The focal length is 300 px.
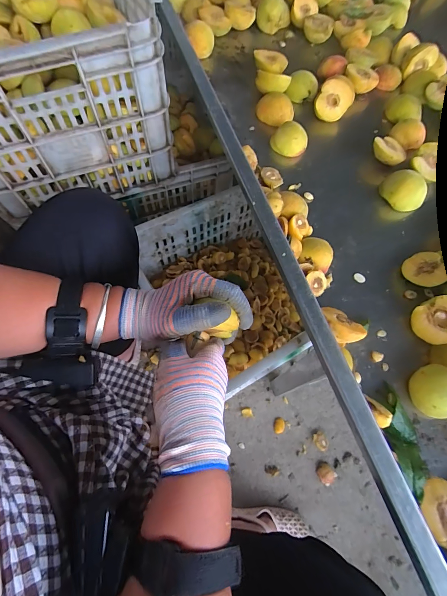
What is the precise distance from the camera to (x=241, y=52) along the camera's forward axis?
0.626 metres

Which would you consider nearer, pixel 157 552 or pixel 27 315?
pixel 157 552

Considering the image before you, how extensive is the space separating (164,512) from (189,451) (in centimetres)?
4.1

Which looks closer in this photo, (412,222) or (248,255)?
(412,222)

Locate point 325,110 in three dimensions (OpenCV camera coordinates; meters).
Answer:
(0.179, -0.331, 0.529)

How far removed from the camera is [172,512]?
8.05 inches

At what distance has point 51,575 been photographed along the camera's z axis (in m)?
0.220

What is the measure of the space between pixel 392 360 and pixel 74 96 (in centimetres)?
55.8

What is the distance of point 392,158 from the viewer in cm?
48.2

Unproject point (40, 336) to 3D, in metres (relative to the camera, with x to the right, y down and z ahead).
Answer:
(-0.183, 0.039, 0.299)

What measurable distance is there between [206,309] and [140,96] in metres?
0.393

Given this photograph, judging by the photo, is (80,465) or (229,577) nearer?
(229,577)

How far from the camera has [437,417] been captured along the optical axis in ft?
1.112

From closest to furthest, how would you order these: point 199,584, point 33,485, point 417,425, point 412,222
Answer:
point 199,584
point 33,485
point 417,425
point 412,222

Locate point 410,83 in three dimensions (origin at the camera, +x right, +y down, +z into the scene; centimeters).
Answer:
(35.8, -41.1, 57.4)

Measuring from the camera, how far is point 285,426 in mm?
712

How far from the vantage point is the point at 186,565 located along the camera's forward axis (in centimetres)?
18.8

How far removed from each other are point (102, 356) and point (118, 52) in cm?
40.8

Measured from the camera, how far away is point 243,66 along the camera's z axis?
0.612 m

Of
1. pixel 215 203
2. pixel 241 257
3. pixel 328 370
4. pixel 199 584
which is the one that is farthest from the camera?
pixel 241 257

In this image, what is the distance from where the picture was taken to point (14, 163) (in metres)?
0.479

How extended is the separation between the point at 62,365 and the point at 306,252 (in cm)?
32.2

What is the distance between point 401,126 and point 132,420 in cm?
62.3
